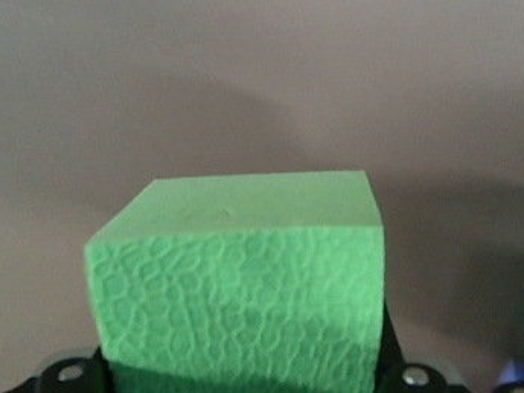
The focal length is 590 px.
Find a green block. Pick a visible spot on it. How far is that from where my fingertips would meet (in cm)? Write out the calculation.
Where the fingertips would meet: pixel (258, 339), depth: about 16.4 cm
Green block: pixel (235, 285), depth: about 11.2 cm
Ahead = object depth - fingertip depth = 11.2 - 16.4 = -5.2 cm
Right of the fingertips: about -0.1 cm
Down from the fingertips: about -3.0 cm
Distance = sqrt(ahead^2 + right^2 + down^2) = sqrt((-5.2)^2 + (-0.1)^2 + (-3.0)^2) = 6.0 cm
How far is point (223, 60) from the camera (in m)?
0.257
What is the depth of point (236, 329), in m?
0.113
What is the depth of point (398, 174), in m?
0.259
